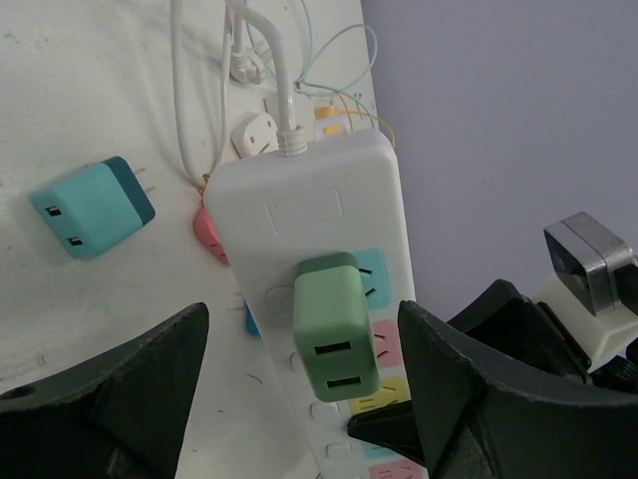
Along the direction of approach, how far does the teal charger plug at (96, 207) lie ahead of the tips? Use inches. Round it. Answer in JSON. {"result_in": 3}
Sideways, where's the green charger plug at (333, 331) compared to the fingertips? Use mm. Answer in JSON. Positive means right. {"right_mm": 11}
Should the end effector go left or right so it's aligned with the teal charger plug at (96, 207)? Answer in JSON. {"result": "left"}
